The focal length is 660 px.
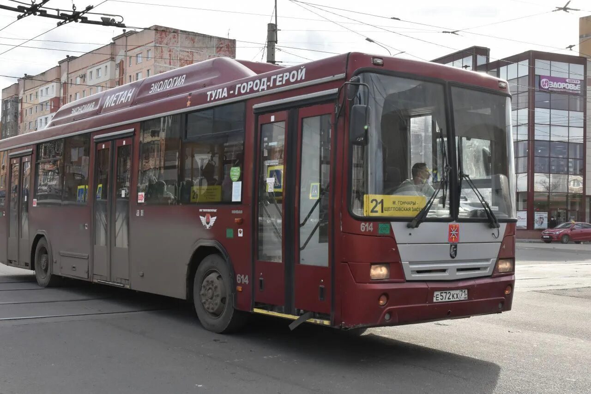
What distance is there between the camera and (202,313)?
8242 millimetres

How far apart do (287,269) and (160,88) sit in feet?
14.0

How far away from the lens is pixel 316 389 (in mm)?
5578

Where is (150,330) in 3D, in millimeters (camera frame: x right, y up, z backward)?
(-1825, -1677, -8258)

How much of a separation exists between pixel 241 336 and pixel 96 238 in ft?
13.0

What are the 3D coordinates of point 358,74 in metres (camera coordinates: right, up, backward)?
(0.61, 1.19, -6.36)

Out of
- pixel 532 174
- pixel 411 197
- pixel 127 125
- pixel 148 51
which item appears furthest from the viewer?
pixel 148 51

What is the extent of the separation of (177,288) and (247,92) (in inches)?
110

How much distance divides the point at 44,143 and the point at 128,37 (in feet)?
190

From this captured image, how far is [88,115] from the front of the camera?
1172 cm

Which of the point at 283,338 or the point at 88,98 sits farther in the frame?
the point at 88,98

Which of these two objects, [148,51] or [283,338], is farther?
[148,51]

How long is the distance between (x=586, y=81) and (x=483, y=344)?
161 feet

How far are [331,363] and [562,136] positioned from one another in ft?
159

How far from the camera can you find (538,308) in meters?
10.8

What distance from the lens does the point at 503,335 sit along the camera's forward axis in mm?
8305

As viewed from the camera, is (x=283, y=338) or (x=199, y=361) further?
(x=283, y=338)

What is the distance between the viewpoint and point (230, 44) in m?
66.0

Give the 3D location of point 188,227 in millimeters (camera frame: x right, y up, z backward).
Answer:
(-1398, -397, -8555)

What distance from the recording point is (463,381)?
593cm

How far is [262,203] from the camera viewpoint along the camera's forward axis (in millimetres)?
7359

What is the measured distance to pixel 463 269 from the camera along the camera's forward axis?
6.77 meters

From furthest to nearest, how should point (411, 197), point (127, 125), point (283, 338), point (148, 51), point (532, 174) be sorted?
point (148, 51)
point (532, 174)
point (127, 125)
point (283, 338)
point (411, 197)
